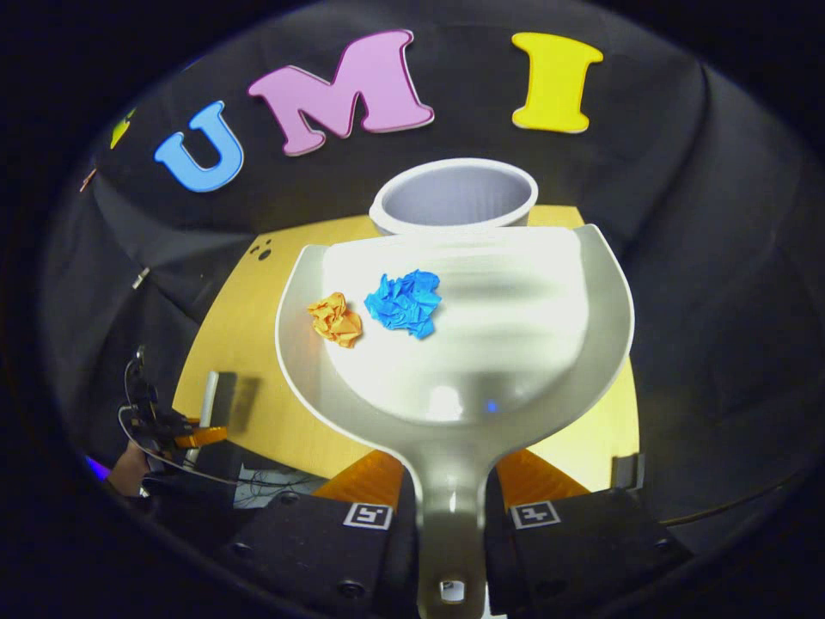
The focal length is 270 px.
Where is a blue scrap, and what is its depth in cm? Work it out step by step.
Location: (403, 301)
Edge pixels: (375, 289), (437, 310)
Size in pixels = √((437 - 375)² + (310 - 289)²) = 65 px
Actual size ≈ 4.3 cm
Distance = focal length · actual size / size in pixels = 270 · 4.3 / 65 = 17.9 cm
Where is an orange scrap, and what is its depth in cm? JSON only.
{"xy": [335, 317], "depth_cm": 16.7}
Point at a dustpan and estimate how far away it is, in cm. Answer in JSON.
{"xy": [498, 344], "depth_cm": 16.3}
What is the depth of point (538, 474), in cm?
9.2
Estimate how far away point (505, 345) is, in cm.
16.2
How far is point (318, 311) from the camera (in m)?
0.168
